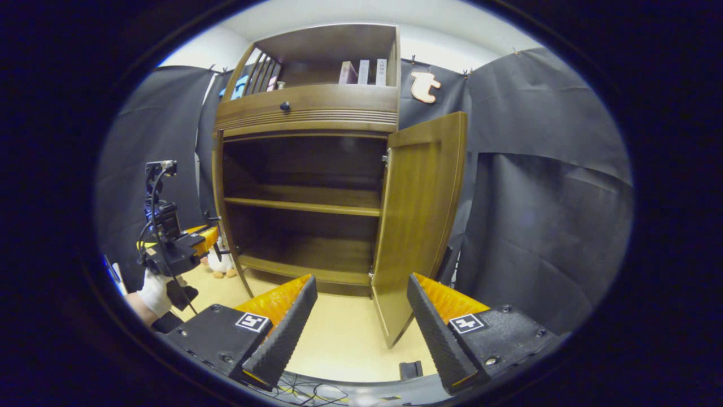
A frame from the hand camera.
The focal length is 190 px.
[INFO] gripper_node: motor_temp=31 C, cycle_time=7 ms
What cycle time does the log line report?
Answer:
The log line reports a cycle time of 7 ms.
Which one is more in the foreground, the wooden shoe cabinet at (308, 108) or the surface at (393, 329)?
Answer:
The surface at (393, 329).
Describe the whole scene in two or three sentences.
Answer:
A brown wooden cabinet stands on a pale floor in front of dark fabric hangings, with its door swung open to the right and its lower shelves empty. A few slim, book-like items stand in the open compartment at the top. Two black and orange gripper jaws reach in from the bottom, and a white-gloved hand holds another device on the left.
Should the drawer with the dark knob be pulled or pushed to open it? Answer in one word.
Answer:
Pull
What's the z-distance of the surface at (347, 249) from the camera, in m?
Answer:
0.766 m.
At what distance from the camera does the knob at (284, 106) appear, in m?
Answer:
0.357 m.
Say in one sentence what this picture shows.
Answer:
A wide-angle view past two gripper jaws shows a wooden cabinet with its door open and empty shelves inside, surrounded by dark fabric.
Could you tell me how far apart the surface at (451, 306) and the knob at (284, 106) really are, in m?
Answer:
0.516 m.
